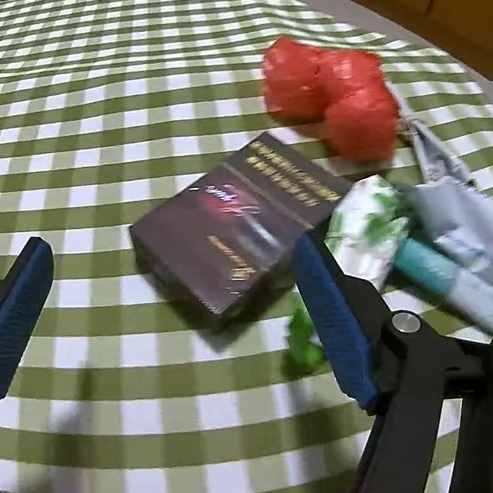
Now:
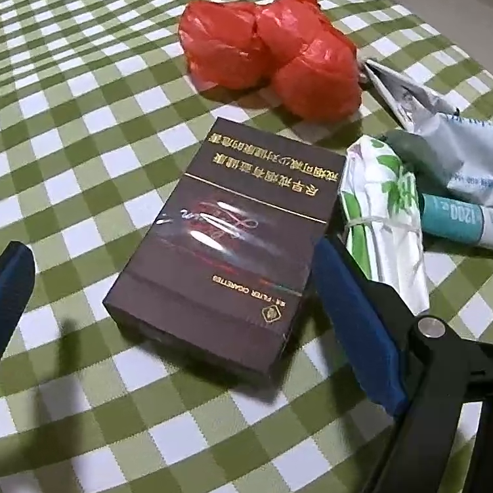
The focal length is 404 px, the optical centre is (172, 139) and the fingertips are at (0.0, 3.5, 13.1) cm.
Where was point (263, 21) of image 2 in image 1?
[325, 65]
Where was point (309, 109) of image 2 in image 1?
[346, 147]
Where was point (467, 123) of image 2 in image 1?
[472, 193]
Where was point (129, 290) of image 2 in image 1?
[150, 228]
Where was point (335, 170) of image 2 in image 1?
[339, 194]
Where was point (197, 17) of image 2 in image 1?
[279, 50]
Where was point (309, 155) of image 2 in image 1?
[326, 179]
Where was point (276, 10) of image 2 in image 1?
[338, 58]
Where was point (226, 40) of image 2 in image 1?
[295, 74]
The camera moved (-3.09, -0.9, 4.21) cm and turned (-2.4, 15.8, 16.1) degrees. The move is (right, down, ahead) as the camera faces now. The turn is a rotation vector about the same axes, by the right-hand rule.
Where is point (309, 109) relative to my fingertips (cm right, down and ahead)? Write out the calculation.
In image 1: (346, 147)
Lens distortion: significant, but it mostly cancels in the depth
With the camera's turn undone = (346, 147) rotated by (2.4, -15.8, -16.1) degrees = (220, 100)
Disparity in x = 220 − 309 = -89 px
Pixels from centre = 220 − 172 = 48 px
Depth = (focal length × move right − pixels from centre × move ahead) ÷ disparity = (404 × (-3.09) − 48 × 4.21) ÷ (-89) = (-1248.36 − 202.08) ÷ (-89) = -1450.44 ÷ (-89) = 16.3 cm
Right of the camera ≈ 5.8 cm
Down from the camera ≈ -1.2 cm
From the fingertips = (right, down, depth) − fingertips = (5.8, -1.2, 16.3) − (0.0, 3.5, 13.1) = (5.8, -4.7, 3.2) cm
Between the fingers? no
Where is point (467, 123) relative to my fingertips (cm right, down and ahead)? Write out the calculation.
In image 1: (472, 193)
Lens distortion: significant, but it mostly cancels in the depth
With the camera's turn undone = (472, 193) rotated by (2.4, -15.8, -16.1) degrees = (327, 111)
Disparity in x = 327 − 467 = -140 px
Pixels from centre = 327 − 172 = 155 px
Depth = (focal length × move right − pixels from centre × move ahead) ÷ disparity = (404 × (-3.09) − 155 × 4.21) ÷ (-140) = (-1248.36 − 652.55) ÷ (-140) = -1900.91 ÷ (-140) = 13.6 cm
Right of the camera ≈ 12.4 cm
Down from the camera ≈ -0.7 cm
From the fingertips = (right, down, depth) − fingertips = (12.4, -0.7, 13.6) − (0.0, 3.5, 13.1) = (12.4, -4.2, 0.5) cm
Between the fingers? no
